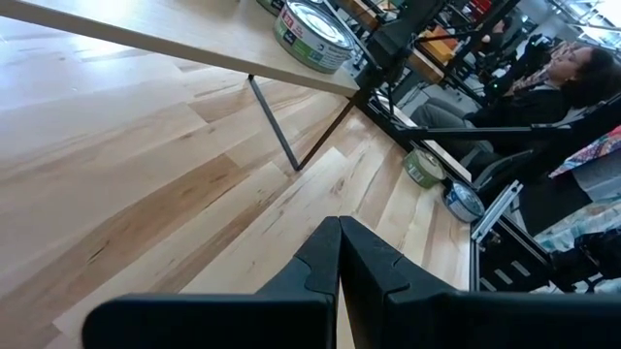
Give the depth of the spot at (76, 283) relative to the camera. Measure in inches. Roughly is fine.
I'd estimate 9 inches.

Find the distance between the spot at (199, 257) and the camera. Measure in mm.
The depth is 289 millimetres.

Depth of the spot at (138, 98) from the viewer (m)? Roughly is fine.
Its depth is about 0.37 metres.

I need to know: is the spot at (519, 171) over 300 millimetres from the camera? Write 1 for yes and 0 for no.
1

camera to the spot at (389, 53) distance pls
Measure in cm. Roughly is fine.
I'd estimate 63 centimetres.

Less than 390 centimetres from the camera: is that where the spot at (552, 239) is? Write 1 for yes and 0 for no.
1

